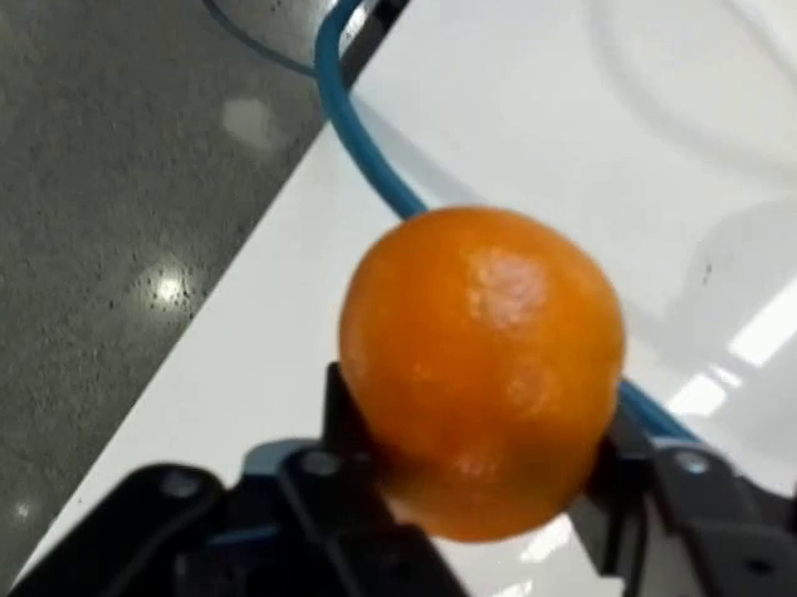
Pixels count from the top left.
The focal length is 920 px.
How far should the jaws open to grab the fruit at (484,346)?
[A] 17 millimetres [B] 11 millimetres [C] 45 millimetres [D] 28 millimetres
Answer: [C] 45 millimetres
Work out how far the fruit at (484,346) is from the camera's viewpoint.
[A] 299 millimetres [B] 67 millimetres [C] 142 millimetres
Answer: [C] 142 millimetres
